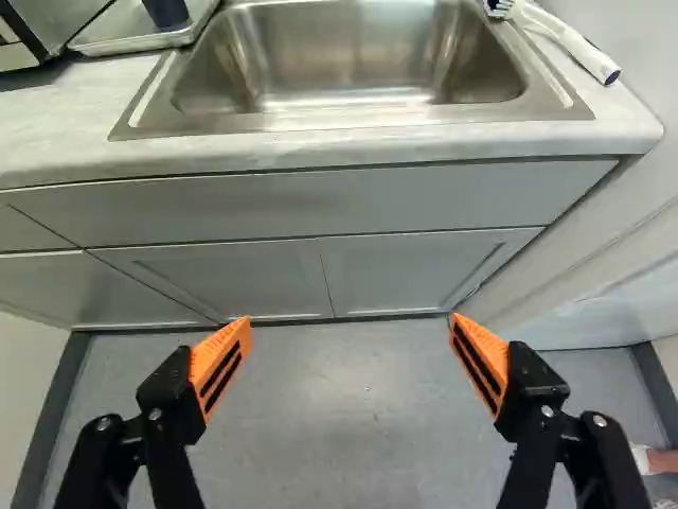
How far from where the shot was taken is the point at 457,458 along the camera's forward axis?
2.721 ft

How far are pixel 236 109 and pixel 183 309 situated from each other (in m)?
0.634

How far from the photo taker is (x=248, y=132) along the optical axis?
0.315 meters

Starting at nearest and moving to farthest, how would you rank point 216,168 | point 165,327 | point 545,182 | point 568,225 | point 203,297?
point 216,168, point 545,182, point 568,225, point 203,297, point 165,327

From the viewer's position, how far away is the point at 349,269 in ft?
2.029

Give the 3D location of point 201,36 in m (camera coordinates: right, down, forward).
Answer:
(-0.258, -0.404, 0.439)

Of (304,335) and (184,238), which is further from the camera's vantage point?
(304,335)

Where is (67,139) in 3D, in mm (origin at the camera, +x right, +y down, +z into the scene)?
(-368, -165, 321)

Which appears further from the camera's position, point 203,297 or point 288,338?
point 288,338

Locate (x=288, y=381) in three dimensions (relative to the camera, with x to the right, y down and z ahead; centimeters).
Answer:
(-21.8, 42.9, 93.6)

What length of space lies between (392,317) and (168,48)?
985 millimetres

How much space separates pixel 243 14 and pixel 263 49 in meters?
0.067

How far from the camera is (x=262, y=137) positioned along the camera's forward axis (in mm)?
310

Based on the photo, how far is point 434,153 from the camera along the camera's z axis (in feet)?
1.048

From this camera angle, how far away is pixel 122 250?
19.21 inches

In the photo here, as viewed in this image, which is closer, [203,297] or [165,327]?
[203,297]

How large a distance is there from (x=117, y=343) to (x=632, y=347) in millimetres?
2064

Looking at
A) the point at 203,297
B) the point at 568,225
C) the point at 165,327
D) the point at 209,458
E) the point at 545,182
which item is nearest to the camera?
the point at 545,182

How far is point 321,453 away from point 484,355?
3.024 feet

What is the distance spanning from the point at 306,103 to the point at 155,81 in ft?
1.157

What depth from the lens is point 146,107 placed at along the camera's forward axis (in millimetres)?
341

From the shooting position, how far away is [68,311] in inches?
31.24

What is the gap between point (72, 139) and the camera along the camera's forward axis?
1.053 ft
